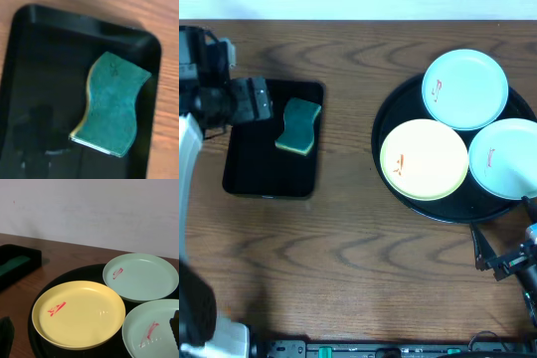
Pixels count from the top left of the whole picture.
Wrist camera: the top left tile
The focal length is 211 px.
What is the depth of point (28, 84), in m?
0.271
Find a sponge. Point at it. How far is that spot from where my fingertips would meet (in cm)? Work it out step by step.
Where the fingertips would meet: at (79, 172), depth ≈ 9.5 cm
Sponge: at (112, 104), depth ≈ 26.0 cm
Forward = object depth - fingertip depth = 26.0 - 9.5 = 16.5 cm
Right of the fingertips ≈ 3.8 cm
Down from the fingertips ≈ -2.6 cm
Straight-line distance = sqrt(forward^2 + right^2 + down^2) = sqrt(16.5^2 + 3.8^2 + (-2.6)^2) = 17.1 cm
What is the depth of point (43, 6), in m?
0.254
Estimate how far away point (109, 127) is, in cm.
25.9
